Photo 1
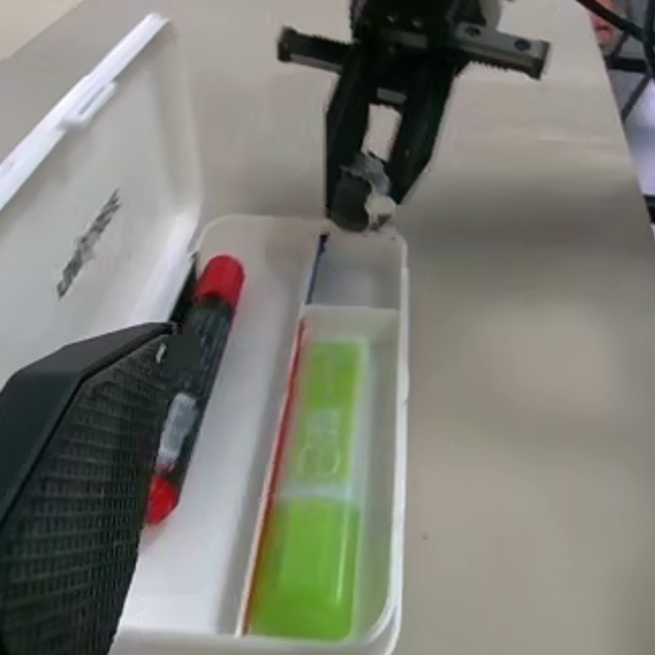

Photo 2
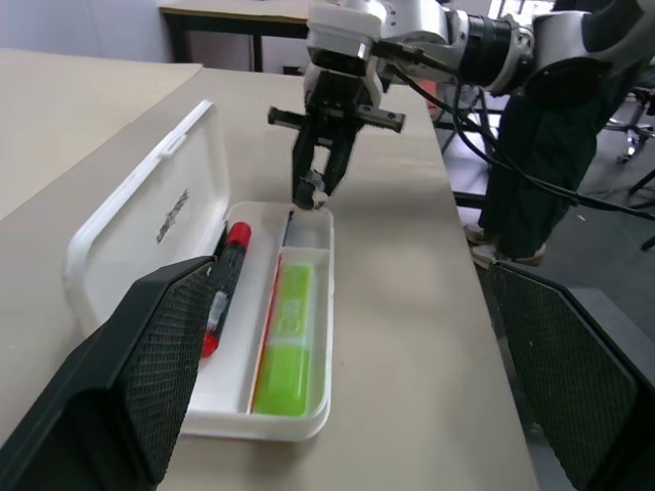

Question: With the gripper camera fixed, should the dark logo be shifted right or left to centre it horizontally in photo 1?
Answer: right

